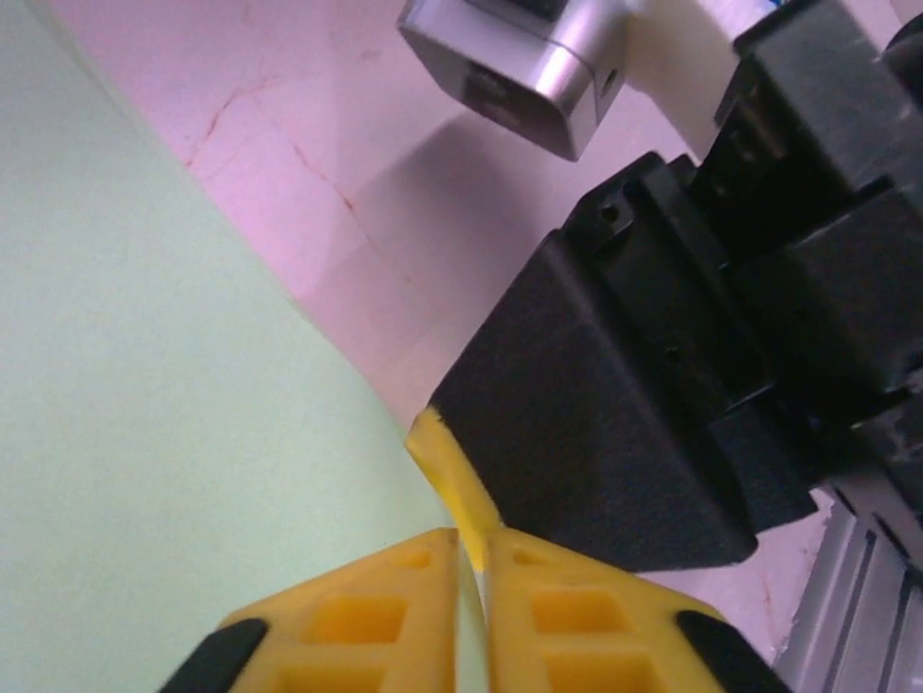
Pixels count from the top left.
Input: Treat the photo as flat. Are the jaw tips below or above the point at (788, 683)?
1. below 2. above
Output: 2
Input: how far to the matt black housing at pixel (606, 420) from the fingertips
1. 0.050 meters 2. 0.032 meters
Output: 2
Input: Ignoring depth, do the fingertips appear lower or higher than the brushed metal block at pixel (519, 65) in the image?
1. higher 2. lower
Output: 2
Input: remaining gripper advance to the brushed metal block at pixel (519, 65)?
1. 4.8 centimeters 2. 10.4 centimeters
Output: 1
